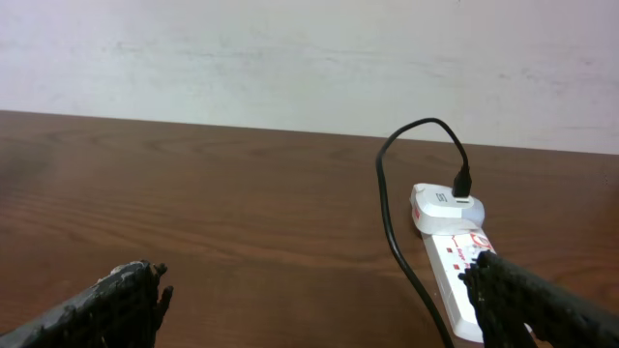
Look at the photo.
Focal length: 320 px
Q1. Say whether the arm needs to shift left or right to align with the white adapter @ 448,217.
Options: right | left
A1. right

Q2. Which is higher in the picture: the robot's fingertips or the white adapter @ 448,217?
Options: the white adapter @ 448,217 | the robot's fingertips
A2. the white adapter @ 448,217

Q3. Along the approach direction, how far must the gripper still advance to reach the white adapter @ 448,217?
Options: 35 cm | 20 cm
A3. 20 cm

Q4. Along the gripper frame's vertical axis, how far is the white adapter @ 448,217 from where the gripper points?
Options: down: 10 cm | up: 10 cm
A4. down: 10 cm

